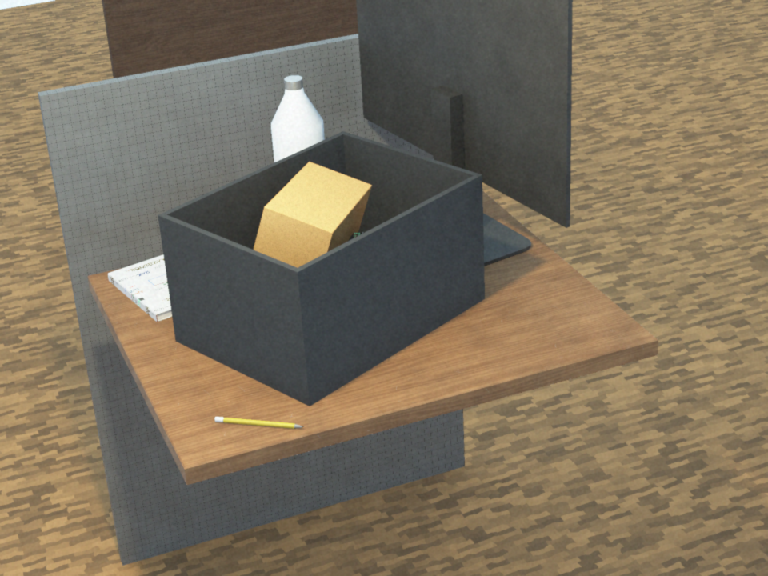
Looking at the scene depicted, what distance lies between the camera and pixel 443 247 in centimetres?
221.2

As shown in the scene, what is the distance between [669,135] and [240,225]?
272.8 cm

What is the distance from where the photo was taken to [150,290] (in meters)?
2.394

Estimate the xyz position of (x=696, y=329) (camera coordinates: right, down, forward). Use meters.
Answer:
(0.787, 0.104, 3.635)

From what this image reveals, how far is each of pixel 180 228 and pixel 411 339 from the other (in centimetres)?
39.2

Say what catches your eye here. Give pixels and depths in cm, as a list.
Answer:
- monitor (478, 94): 233.5 cm

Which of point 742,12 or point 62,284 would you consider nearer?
point 62,284

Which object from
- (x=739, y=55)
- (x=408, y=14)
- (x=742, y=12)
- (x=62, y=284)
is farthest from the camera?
(x=742, y=12)

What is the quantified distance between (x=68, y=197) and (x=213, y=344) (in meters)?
0.520

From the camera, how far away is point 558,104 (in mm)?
2158

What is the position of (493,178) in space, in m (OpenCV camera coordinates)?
(0.179, -0.181, 2.371)

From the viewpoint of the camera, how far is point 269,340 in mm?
2090

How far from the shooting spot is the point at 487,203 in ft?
8.694

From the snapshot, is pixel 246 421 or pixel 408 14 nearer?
pixel 246 421

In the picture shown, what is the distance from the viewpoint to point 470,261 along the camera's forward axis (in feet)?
7.462

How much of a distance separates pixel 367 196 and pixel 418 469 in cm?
102.0

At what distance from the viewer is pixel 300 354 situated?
2.051 metres

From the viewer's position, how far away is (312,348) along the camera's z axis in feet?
6.729
